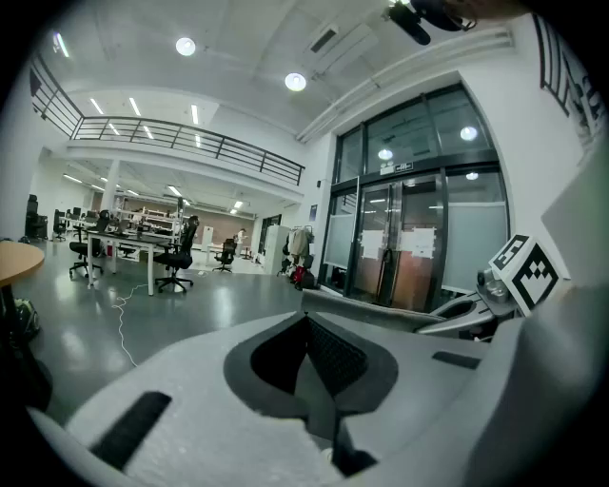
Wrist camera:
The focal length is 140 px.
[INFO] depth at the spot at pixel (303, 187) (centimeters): 444.0
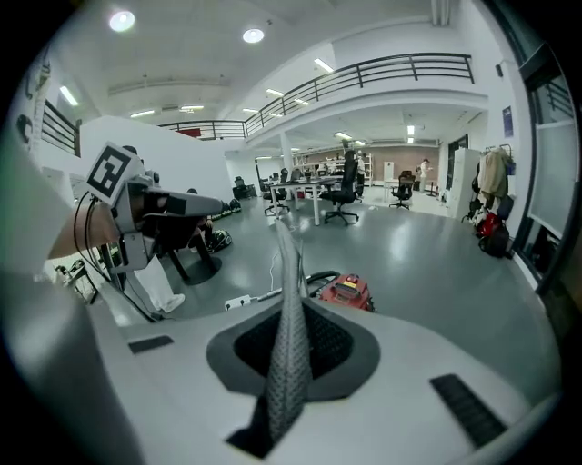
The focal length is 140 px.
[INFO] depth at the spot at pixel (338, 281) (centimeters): 66.7
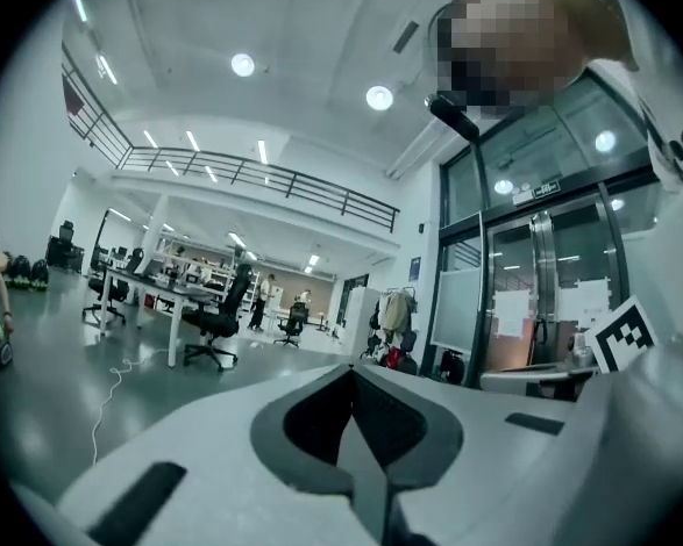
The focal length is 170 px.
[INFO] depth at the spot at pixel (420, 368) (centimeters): 257.3
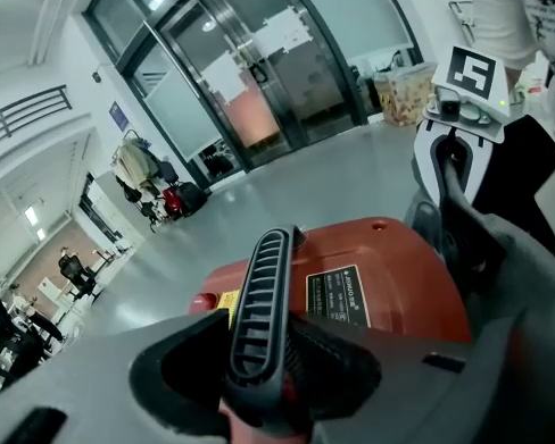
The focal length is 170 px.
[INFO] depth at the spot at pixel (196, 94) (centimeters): 180.0
